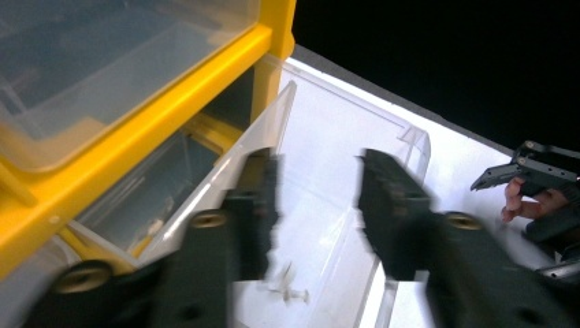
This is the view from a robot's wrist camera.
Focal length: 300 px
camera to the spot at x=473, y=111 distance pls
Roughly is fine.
125 cm
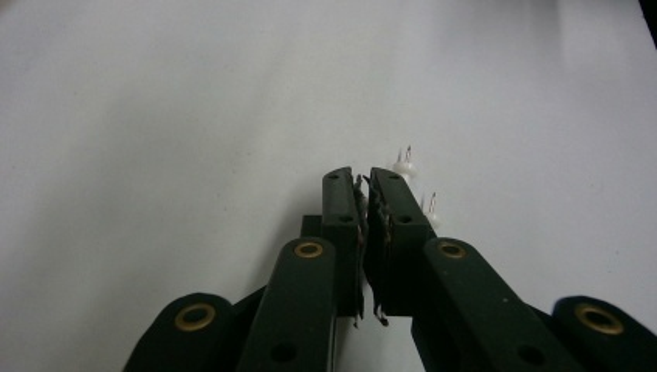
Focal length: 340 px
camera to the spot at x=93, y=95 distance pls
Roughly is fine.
12 cm
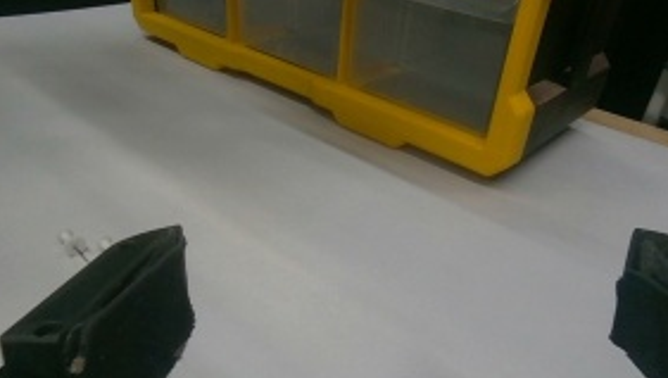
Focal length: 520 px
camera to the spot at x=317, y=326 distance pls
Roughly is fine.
20 cm
